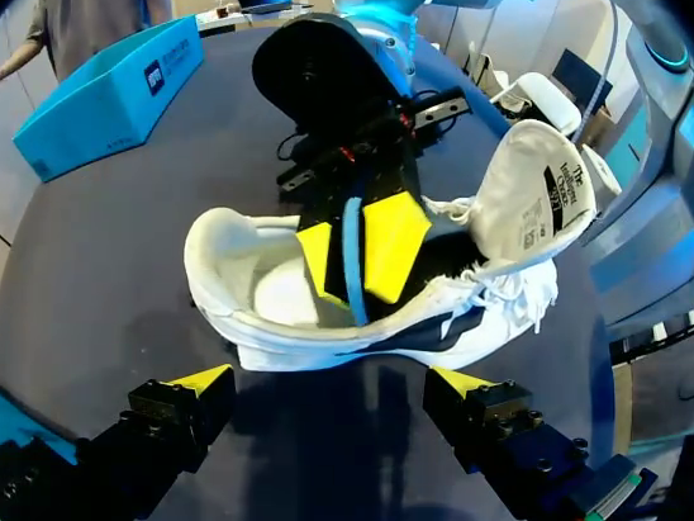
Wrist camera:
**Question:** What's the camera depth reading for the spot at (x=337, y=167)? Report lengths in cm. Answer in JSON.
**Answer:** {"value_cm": 15.9}

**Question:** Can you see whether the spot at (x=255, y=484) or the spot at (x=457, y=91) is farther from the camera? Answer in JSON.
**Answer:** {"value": "spot at (x=255, y=484)"}

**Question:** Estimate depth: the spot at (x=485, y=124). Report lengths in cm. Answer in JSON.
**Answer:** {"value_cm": 38.9}

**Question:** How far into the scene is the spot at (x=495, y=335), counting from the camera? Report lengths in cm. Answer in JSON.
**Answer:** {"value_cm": 17.2}

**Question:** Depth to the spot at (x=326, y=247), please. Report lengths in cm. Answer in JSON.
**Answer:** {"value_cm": 12.1}

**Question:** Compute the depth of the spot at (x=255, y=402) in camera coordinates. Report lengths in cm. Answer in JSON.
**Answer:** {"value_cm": 17.1}

